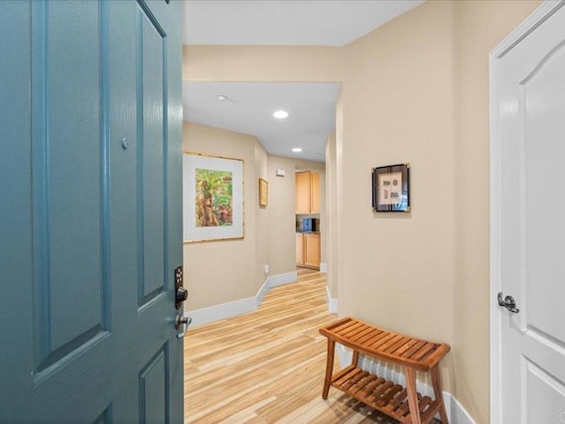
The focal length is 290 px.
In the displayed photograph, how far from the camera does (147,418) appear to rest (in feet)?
2.81

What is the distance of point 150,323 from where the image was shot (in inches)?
34.5

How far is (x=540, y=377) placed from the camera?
1032 millimetres

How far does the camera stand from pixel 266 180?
4802 mm

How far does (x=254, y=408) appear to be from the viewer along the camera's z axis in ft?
6.32

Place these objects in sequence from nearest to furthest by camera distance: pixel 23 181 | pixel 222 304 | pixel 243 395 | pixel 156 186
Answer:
pixel 23 181 → pixel 156 186 → pixel 243 395 → pixel 222 304

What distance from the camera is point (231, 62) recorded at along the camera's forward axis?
2300 mm

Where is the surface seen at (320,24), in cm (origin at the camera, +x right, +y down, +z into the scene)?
(26, -129, 197)

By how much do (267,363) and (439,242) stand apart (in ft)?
5.77

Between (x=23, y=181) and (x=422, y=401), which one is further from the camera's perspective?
(x=422, y=401)

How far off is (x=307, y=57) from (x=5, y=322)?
2364 mm

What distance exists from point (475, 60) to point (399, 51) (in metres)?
0.56

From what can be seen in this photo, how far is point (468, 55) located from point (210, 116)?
2.43 metres

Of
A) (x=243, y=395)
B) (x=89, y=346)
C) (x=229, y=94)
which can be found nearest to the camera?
(x=89, y=346)

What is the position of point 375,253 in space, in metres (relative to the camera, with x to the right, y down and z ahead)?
(0.67, 0.30, 2.02)

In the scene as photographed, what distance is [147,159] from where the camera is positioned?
0.86 metres

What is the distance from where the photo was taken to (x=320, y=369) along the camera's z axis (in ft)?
7.76

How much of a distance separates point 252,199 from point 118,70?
3.33 metres

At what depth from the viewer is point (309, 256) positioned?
21.6 ft

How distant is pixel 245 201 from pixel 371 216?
7.26 ft

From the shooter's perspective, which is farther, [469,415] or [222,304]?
[222,304]

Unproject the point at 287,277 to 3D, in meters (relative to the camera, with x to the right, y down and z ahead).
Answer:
(0.10, 1.20, 5.23)

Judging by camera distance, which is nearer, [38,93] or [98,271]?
[38,93]
